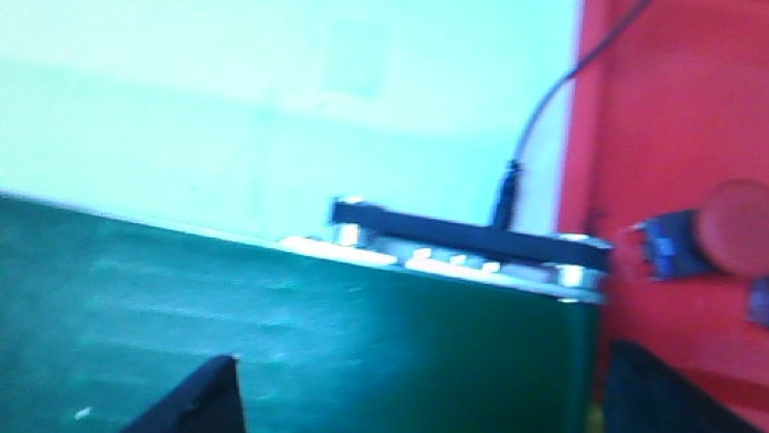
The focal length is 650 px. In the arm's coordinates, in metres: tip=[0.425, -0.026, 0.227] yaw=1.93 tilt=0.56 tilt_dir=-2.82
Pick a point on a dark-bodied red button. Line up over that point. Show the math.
Dark-bodied red button: at (745, 223)
Where the gripper would land: (424, 375)
Error right in the image ≈ 0.123 m
Error up in the image ≈ 0.054 m
Image right, in the arm's axes = (cos(yaw), sin(yaw)) = (cos(1.93), sin(1.93)) = (-0.352, 0.936)
Image up, in the arm's axes = (-sin(yaw), cos(yaw)) = (-0.936, -0.352)
Move = error right × image right + error up × image up = 0.123 × (-0.352, 0.936) + 0.054 × (-0.936, -0.352) = (-0.094, 0.096) m
Target = tip + move = (0.425, -0.026) + (-0.094, 0.096) = (0.331, 0.070) m
Length of the move = √((-0.094)² + 0.096²) = 0.134 m
Already lined up (within 0.02 m)? 0.134 ≥ 0.02, so no
